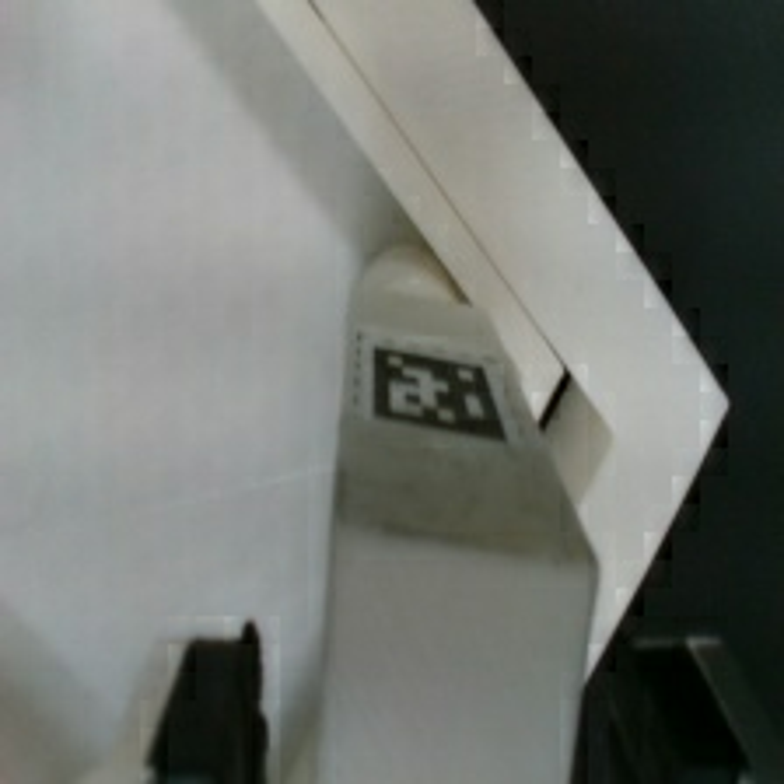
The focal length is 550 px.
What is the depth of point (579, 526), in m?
0.066
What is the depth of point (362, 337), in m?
0.101
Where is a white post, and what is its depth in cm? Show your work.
Position in the image: (449, 579)
Edges: (337, 510), (587, 542)
Size in pixels = √((587 − 337)² + (542 − 510)²) = 252 px
Actual size ≈ 2.9 cm
Distance = focal length × actual size ÷ size in pixels = 550 × 2.9 ÷ 252 = 6.3 cm
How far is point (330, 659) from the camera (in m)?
0.061
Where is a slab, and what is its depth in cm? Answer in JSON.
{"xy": [141, 316], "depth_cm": 14.9}
